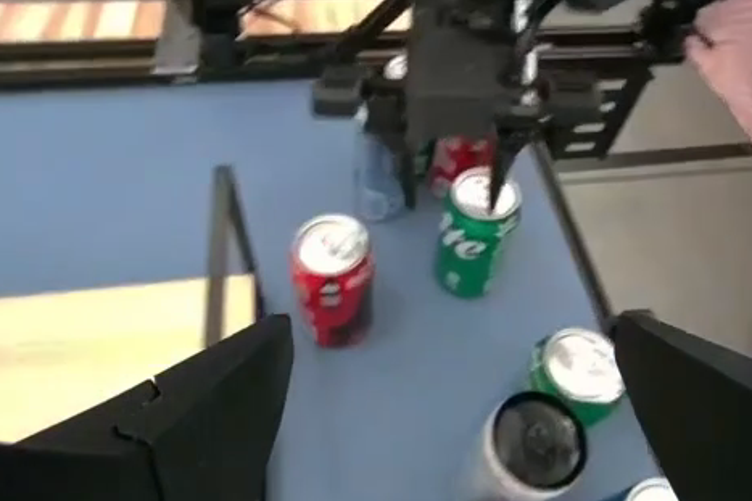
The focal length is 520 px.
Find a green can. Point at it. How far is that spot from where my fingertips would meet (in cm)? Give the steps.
Where the fingertips would meet: at (455, 338), depth: about 11.0 cm
Green can: at (475, 234), depth: about 43.4 cm
Ahead = object depth - fingertip depth = 43.4 - 11.0 = 32.4 cm
Right of the fingertips: about 4.7 cm
Down from the fingertips: about -3.0 cm
Distance = sqrt(ahead^2 + right^2 + down^2) = sqrt(32.4^2 + 4.7^2 + (-3.0)^2) = 32.9 cm
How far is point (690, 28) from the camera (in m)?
0.716
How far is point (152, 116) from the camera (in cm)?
63.8
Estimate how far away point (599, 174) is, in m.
1.624
